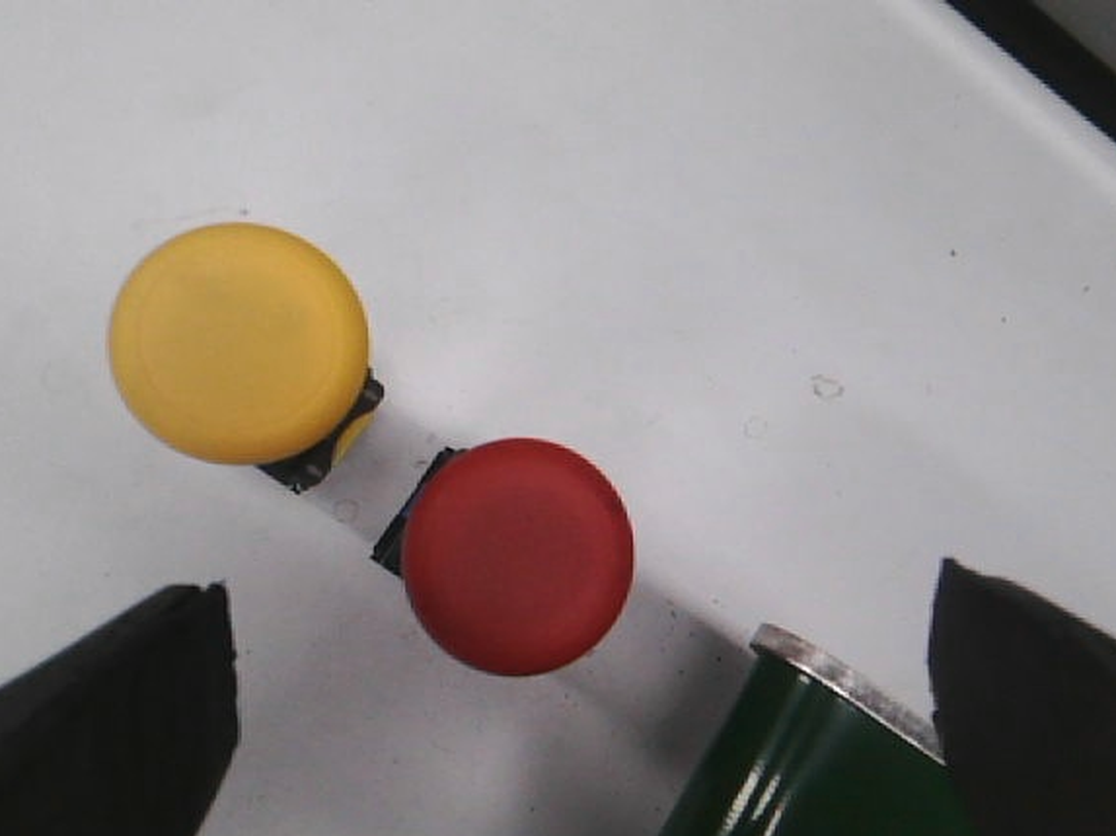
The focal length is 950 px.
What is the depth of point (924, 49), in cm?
27.5
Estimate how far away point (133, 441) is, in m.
0.213
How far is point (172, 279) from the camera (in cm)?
14.9
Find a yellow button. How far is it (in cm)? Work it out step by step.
Position in the image: (240, 330)
Opposite edges: (239, 225), (239, 462)
Size in pixels = 462 − 225 = 237 px
Physical size ≈ 3.8 cm
Depth = focal length × physical size / size in pixels = 950 × 3.8 / 237 = 15.2 cm
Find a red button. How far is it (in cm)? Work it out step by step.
Position in the image: (517, 540)
Opposite edges: (517, 439), (517, 673)
Size in pixels = 673 − 439 = 234 px
Physical size ≈ 3.8 cm
Depth = focal length × physical size / size in pixels = 950 × 3.8 / 234 = 15.4 cm
